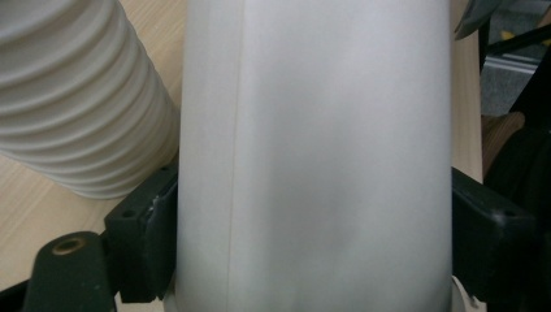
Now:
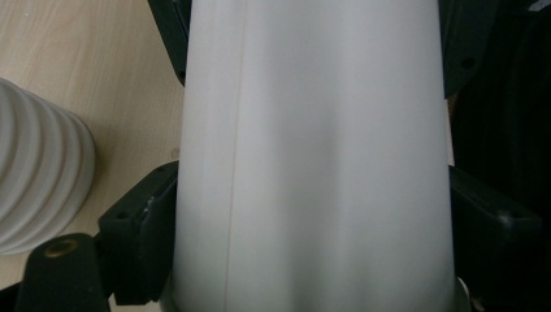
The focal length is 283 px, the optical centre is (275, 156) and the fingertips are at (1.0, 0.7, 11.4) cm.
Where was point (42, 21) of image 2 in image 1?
[168, 33]
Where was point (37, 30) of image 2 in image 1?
[161, 39]
